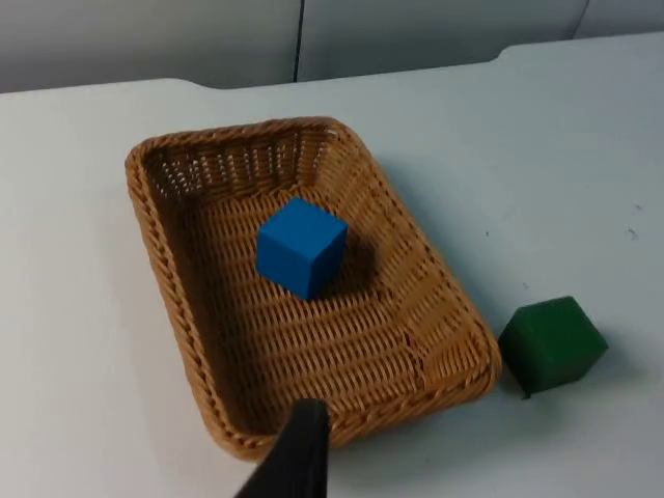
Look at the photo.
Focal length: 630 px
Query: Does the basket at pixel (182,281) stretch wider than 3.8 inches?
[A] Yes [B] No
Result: A
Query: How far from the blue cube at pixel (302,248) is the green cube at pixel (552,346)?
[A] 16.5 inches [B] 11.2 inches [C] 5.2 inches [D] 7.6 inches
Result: D
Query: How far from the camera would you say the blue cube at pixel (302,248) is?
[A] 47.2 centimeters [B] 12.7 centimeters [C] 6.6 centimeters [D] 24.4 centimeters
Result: A
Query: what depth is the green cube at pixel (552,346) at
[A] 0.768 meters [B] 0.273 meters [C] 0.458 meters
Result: C
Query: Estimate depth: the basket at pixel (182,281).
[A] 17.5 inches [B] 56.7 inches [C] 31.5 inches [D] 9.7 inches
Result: A
